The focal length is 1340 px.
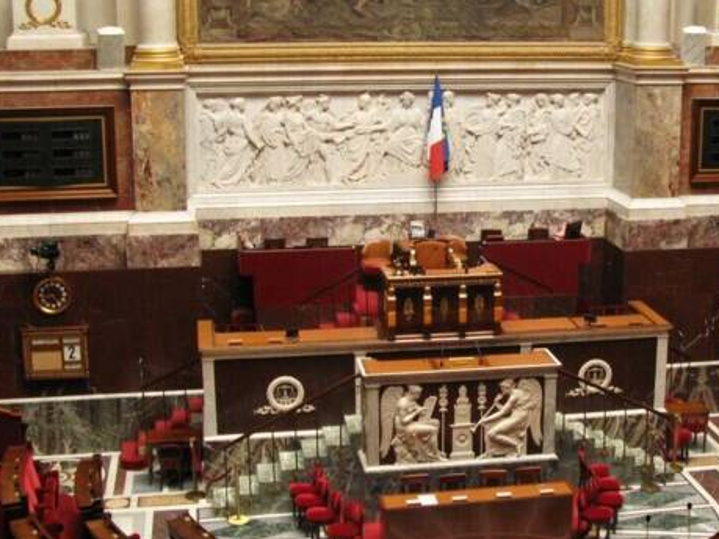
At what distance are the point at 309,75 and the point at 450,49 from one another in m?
1.70

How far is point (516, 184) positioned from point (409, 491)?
4.91m

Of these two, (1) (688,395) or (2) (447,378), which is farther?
(1) (688,395)

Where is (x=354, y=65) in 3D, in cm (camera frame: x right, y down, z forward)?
(-5, -233, 1535)

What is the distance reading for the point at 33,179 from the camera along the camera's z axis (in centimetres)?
1445

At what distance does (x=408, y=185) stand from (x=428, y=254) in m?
1.57

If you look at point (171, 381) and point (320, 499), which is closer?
point (320, 499)

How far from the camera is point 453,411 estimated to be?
42.0ft

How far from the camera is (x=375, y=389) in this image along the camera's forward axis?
12.5 m

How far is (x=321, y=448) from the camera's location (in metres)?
13.6

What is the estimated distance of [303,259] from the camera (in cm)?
1490

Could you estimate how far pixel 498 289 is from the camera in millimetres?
13872

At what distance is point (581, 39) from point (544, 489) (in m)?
6.41

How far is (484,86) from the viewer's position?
15729 millimetres

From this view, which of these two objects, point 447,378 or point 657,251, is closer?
point 447,378

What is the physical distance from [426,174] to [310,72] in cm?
181

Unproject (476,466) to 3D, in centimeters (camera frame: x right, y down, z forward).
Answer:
(111, 186, 1271)

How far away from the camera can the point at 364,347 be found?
13730mm

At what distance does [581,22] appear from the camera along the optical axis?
15.9 meters

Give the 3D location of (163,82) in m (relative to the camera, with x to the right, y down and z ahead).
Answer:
(-2.09, -2.00, 14.50)

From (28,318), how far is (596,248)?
657 centimetres
